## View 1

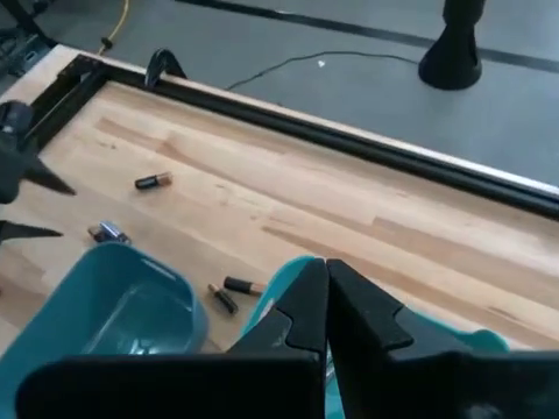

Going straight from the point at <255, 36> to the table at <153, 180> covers 1824 mm.
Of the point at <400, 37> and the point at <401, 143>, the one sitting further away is the point at <400, 37>.
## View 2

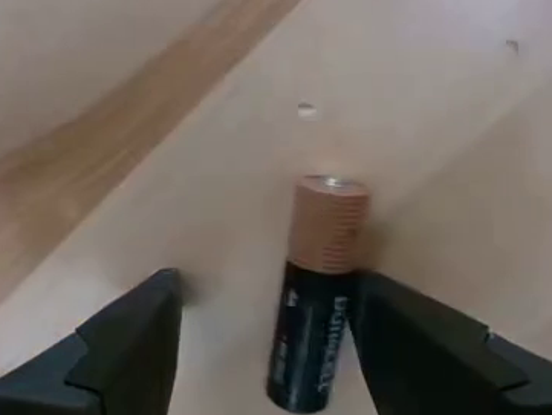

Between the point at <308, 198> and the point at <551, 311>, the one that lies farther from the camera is the point at <551, 311>.
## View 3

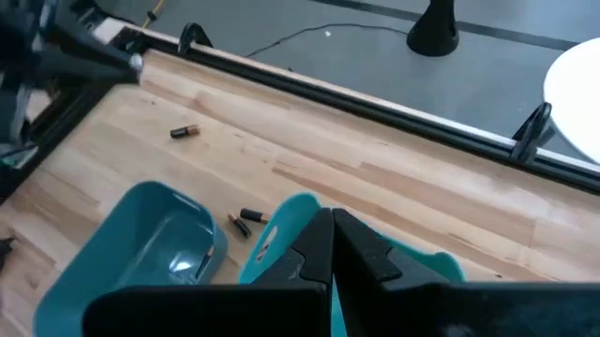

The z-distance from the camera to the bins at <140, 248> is 430 mm.
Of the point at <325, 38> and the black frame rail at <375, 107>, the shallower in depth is the black frame rail at <375, 107>.
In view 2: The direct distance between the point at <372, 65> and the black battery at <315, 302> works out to 48 mm.
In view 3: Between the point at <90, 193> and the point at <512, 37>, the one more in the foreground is the point at <90, 193>.
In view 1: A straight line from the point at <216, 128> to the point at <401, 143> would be 265 mm long.
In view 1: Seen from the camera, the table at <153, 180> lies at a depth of 519 mm.
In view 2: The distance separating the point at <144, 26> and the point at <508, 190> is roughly 82 mm.
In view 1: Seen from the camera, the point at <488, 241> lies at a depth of 402 mm.
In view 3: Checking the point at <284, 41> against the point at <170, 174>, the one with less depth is the point at <170, 174>.
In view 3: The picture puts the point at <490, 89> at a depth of 1501 mm.
